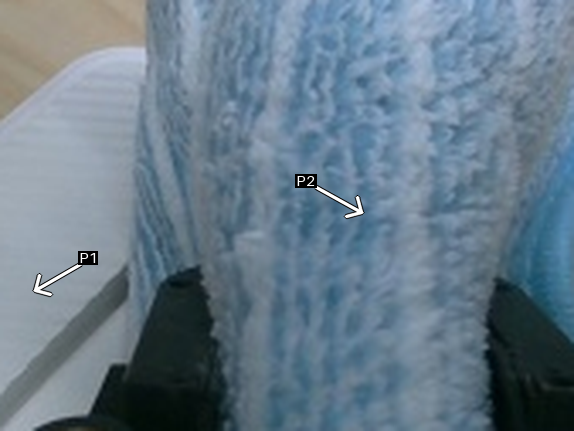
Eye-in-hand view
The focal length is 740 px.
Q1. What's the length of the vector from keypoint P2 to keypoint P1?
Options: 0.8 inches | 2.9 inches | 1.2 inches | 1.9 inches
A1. 2.9 inches

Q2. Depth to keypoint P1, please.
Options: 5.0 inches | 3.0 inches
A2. 5.0 inches

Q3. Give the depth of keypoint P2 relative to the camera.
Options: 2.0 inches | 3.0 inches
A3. 3.0 inches

